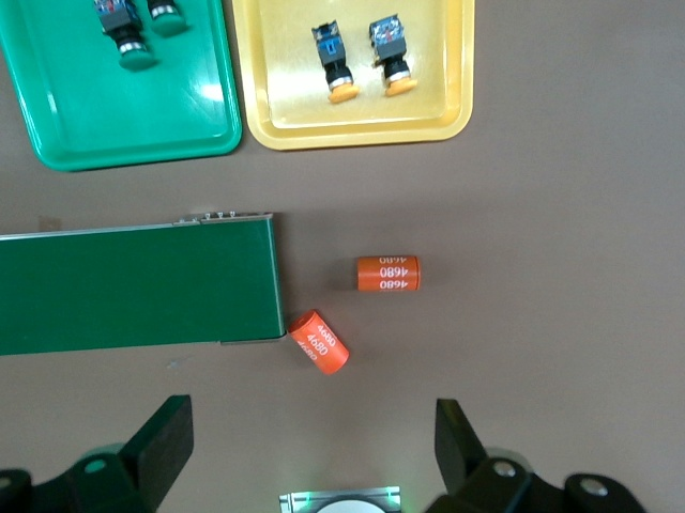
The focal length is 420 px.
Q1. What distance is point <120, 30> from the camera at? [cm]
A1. around 45.5 cm

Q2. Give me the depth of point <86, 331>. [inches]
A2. around 20.1 in

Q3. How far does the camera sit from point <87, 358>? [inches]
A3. around 23.6 in

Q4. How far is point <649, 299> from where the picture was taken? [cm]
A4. around 58.5 cm

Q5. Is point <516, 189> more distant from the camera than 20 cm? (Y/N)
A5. Y

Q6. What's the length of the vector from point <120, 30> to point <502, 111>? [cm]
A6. around 45.4 cm

